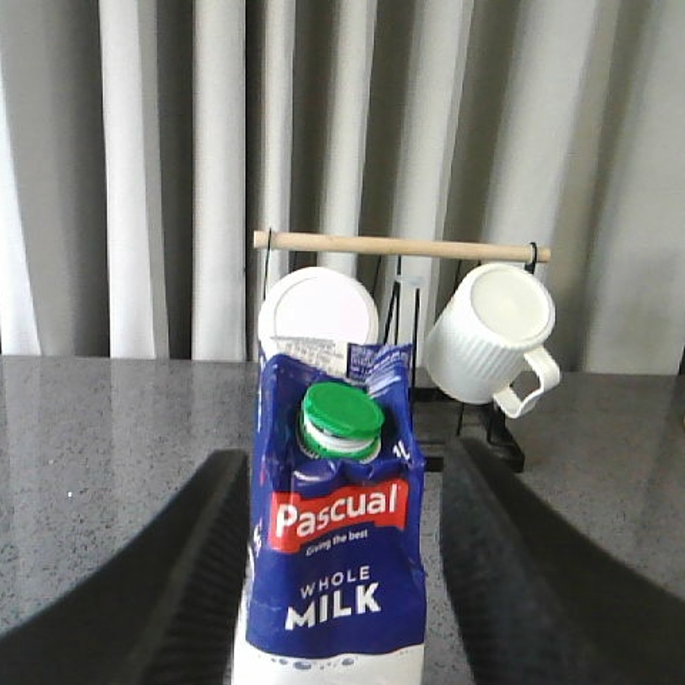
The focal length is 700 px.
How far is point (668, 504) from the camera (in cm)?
56.0
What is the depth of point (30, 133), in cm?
63.4
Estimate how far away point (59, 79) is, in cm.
64.0
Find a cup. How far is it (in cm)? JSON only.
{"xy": [491, 331], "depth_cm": 50.7}
